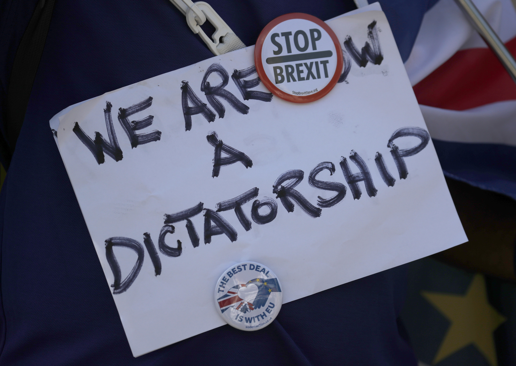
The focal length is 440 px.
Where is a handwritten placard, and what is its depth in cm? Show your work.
Pixel: (255, 181)
Edge pixels: (84, 215), (431, 147)
Apparent size = √((431 - 84)² + (215 - 147)²) = 354 px
Physical size ≈ 29.5 cm
Depth = focal length × physical size / apparent size = 440 × 29.5 / 354 = 36.7 cm
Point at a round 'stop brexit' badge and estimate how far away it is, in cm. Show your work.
Pixel: (299, 57)
Edge pixels: (273, 20), (323, 95)
Apparent size = √((323 - 273)² + (95 - 20)²) = 90 px
Physical size ≈ 7.6 cm
Depth = focal length × physical size / apparent size = 440 × 7.6 / 90 = 37.2 cm
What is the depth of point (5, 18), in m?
0.364
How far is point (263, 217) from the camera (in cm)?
36.7
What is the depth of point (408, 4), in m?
0.409
